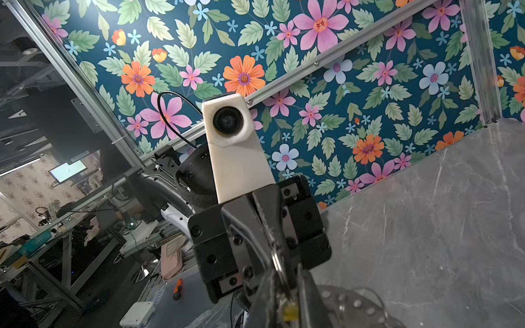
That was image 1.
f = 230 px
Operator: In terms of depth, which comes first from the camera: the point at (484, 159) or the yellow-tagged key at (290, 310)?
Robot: The yellow-tagged key at (290, 310), it seems.
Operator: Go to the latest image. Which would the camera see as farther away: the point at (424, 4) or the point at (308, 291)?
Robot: The point at (424, 4) is farther.
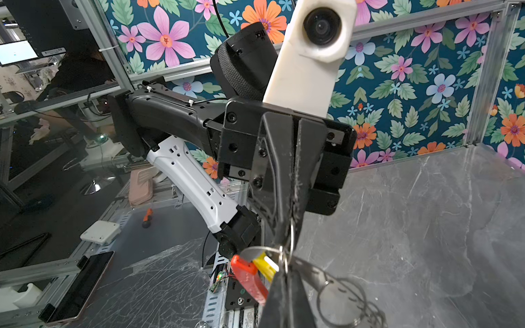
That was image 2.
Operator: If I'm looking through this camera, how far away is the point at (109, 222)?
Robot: 0.783 m or so.
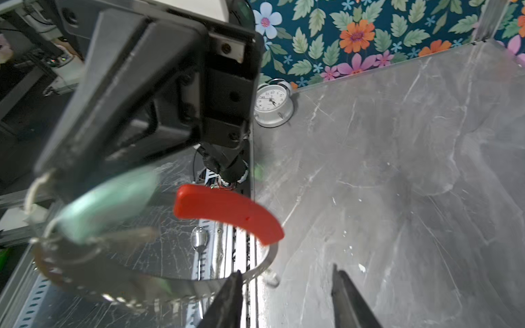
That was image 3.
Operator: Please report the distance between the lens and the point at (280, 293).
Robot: 0.412 m, roughly.
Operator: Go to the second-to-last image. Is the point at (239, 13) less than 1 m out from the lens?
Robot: yes
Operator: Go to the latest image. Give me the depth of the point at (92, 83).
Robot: Close to 0.095 m.
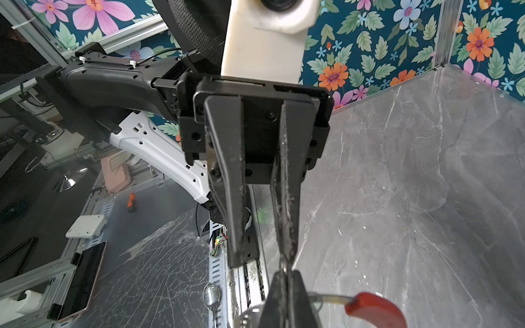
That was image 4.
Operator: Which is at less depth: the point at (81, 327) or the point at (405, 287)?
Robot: That would be the point at (405, 287).
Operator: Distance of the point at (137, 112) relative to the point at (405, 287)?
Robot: Best guess: 0.546 m.
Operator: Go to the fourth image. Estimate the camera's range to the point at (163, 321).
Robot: Roughly 0.508 m from the viewpoint.
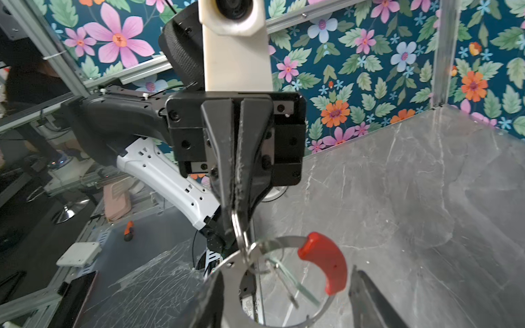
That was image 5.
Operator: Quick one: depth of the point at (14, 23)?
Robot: I'd say 0.627 m.
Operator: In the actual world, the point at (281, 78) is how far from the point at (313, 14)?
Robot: 0.183 m
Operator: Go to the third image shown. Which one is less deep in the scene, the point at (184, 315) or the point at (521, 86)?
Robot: The point at (184, 315), by the look of it.
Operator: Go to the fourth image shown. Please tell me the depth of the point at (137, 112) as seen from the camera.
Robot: It's about 0.426 m away.
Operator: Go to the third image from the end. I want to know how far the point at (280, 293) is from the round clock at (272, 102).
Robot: About 0.424 m, straight-line.
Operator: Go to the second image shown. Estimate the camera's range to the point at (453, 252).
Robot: Around 0.452 m.
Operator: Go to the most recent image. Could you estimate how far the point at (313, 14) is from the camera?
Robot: Its depth is about 0.578 m.
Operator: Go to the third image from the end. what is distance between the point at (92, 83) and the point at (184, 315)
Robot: I get 0.087 m.
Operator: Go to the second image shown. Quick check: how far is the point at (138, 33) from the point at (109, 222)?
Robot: Around 0.537 m, point to point.
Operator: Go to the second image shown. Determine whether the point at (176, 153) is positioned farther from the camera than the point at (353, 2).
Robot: yes
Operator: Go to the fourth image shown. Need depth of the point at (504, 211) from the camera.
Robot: About 0.392 m from the camera.
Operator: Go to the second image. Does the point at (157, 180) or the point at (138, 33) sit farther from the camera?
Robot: The point at (157, 180) is the more distant one.
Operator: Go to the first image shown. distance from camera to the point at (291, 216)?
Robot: Looks like 0.195 m.
